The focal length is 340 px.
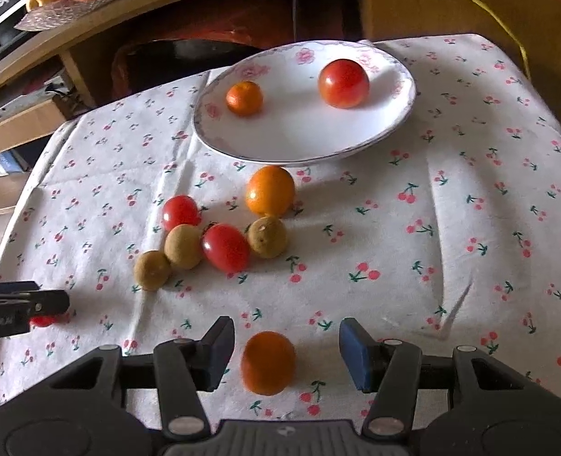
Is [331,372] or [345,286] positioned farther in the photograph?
[345,286]

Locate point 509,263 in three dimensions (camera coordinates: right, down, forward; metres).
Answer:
(0.135, 0.019, 0.168)

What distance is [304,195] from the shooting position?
0.777 ft

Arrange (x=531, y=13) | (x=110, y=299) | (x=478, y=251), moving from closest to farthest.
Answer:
(x=478, y=251)
(x=110, y=299)
(x=531, y=13)

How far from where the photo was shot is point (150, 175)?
288 mm

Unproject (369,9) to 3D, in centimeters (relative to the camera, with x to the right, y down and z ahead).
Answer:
(9.9, -25.2, 32.3)

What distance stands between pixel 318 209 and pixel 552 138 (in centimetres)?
21.2

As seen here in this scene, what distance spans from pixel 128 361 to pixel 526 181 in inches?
10.22

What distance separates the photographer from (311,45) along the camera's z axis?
0.303 metres

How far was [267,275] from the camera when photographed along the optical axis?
208mm

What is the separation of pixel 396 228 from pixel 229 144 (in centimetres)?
14.0

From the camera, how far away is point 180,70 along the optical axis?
463 millimetres

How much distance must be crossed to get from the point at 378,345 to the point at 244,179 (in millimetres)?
187

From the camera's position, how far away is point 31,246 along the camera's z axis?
0.907 feet

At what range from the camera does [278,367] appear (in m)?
0.151

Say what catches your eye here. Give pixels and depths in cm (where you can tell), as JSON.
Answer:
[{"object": "white flowered plate", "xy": [282, 153]}, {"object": "tomato", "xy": [343, 83], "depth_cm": 24.3}]

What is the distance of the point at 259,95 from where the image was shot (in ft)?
0.901

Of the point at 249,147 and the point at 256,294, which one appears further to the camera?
the point at 249,147
